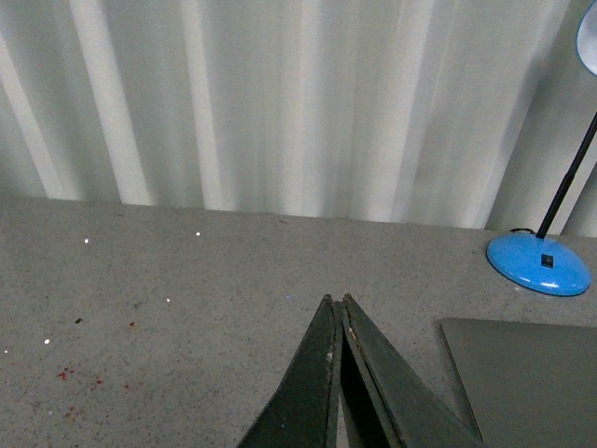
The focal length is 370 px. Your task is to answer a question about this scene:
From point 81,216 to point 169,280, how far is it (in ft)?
0.832

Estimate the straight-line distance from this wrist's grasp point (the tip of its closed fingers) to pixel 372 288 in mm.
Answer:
410

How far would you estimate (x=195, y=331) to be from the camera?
415 mm

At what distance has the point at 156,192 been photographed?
664 millimetres

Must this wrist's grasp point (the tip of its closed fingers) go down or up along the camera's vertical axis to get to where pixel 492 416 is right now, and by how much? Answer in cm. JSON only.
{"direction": "down", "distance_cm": 15.1}

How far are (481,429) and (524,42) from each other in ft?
1.580

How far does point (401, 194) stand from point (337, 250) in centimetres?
15.5

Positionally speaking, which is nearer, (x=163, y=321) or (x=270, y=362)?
(x=270, y=362)

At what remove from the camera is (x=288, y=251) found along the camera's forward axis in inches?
22.15

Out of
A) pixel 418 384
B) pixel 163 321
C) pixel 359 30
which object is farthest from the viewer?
pixel 359 30

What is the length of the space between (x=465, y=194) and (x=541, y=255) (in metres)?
0.153

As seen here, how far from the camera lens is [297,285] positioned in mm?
495

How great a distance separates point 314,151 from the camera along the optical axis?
23.23 inches

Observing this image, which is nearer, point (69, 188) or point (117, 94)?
point (117, 94)

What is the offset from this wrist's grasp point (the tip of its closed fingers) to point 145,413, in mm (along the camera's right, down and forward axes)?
(-146, 143, 228)

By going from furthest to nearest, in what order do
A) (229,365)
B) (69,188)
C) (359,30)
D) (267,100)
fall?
(69,188), (267,100), (359,30), (229,365)

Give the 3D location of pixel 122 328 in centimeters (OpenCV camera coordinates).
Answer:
(-19.7, 11.1, 41.6)

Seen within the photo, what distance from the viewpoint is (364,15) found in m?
0.499

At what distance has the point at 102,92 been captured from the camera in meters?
0.560

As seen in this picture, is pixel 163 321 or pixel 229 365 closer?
pixel 229 365

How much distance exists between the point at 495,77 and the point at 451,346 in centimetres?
38.4

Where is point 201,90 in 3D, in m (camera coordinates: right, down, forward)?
(-0.141, -0.205, 0.544)

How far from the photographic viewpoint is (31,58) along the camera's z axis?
550mm

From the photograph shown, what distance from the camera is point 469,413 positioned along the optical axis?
0.347 m

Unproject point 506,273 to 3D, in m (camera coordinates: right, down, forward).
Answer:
(0.300, 0.064, 0.533)

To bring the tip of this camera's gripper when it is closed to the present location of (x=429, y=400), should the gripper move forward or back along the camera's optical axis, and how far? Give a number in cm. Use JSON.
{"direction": "back", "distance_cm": 3.6}

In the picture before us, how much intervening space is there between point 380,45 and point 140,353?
49.3 centimetres
